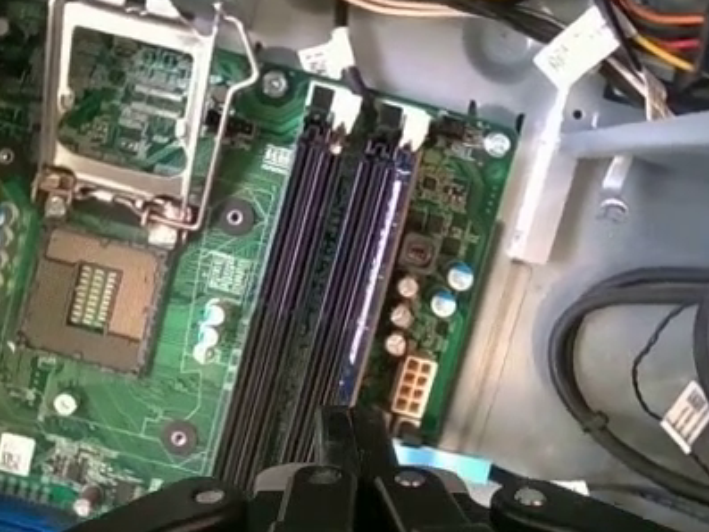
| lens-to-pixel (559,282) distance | 25 cm |
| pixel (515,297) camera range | 25 cm |
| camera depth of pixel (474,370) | 24 cm |
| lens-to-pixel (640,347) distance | 25 cm |
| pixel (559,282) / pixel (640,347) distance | 4 cm |
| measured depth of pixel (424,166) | 22 cm |
